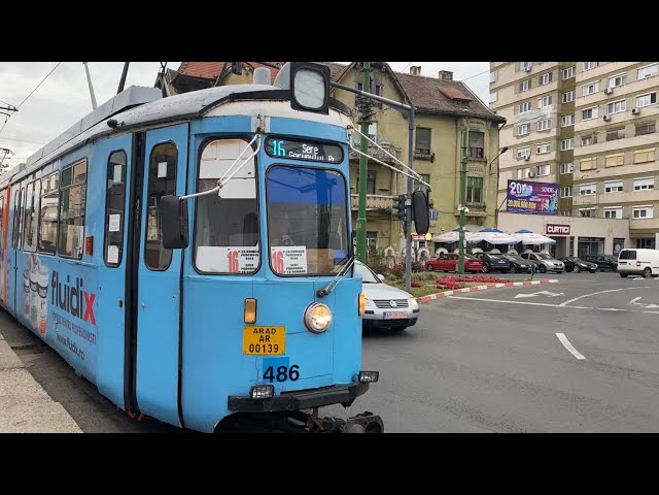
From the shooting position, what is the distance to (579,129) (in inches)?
2457

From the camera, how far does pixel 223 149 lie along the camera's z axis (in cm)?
469

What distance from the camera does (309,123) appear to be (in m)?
4.84

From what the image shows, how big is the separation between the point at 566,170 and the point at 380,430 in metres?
65.6

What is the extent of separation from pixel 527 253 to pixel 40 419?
42552mm

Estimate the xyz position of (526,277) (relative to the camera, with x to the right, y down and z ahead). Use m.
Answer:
(11.80, 1.82, 35.81)

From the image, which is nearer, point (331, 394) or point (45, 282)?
point (331, 394)

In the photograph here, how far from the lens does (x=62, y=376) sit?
756cm

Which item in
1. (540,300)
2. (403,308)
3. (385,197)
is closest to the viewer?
(403,308)

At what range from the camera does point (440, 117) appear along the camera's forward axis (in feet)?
147

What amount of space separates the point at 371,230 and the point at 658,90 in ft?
105

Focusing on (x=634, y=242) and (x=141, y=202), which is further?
(x=634, y=242)

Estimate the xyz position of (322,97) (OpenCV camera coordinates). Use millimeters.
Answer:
(-55, -1239, 4945)

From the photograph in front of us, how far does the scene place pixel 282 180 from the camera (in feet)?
15.4

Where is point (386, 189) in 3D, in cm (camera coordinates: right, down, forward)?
(400, -407, 4188)

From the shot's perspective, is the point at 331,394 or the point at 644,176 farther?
the point at 644,176

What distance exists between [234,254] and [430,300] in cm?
1646

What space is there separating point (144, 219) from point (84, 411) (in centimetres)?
235

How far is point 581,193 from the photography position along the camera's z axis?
63.0 meters

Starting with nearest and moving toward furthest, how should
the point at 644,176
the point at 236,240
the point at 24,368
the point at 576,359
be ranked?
the point at 236,240 → the point at 24,368 → the point at 576,359 → the point at 644,176

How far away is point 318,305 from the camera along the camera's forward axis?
4.72 meters

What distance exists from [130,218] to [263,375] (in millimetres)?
1856

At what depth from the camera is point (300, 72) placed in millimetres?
4848
